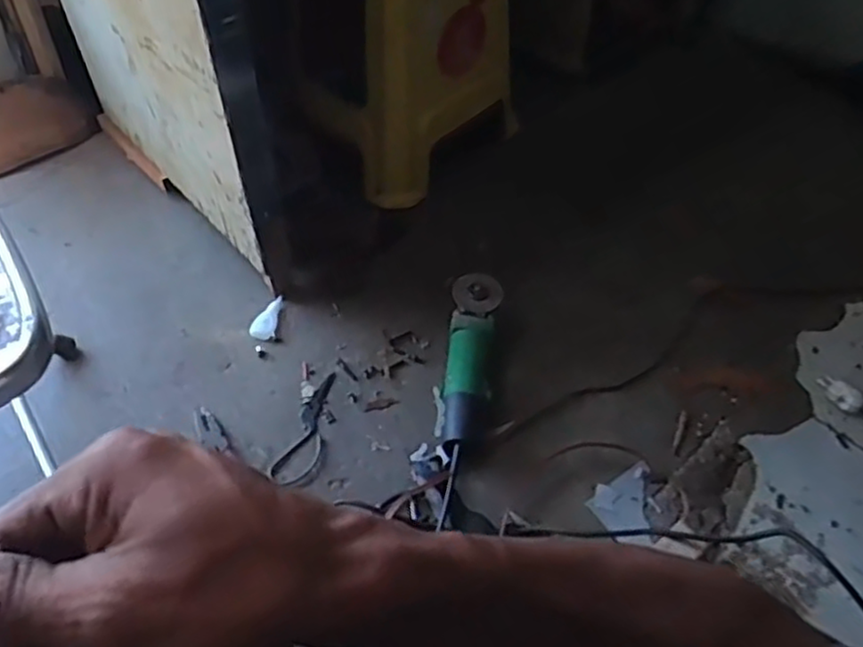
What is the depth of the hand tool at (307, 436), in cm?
98.8
